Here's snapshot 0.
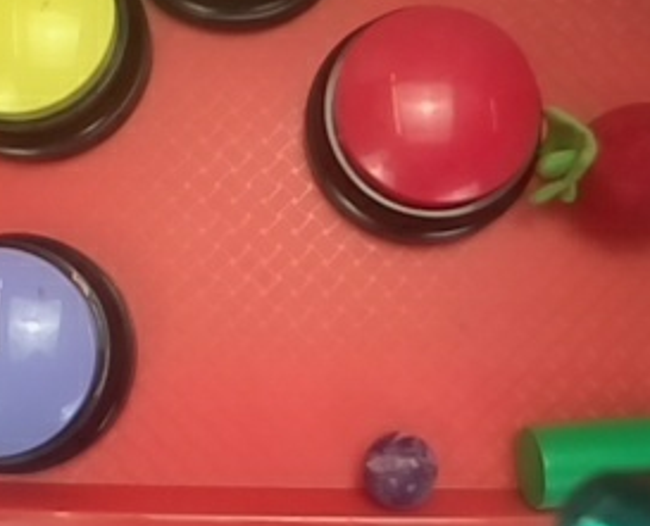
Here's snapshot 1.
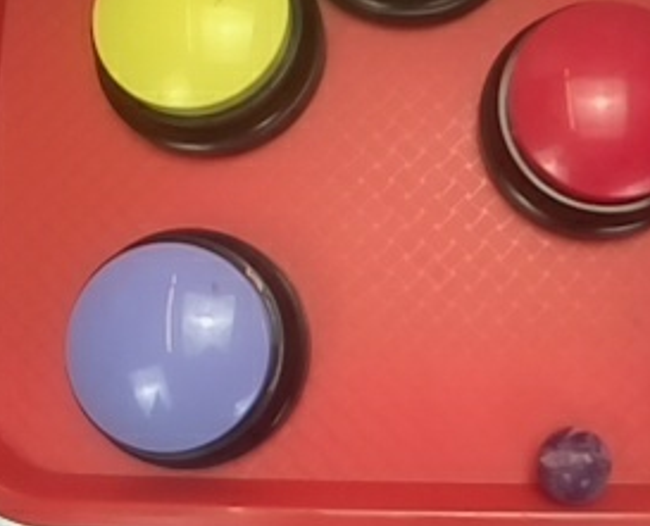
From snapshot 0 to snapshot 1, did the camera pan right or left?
left
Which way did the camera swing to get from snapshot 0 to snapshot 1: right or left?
left
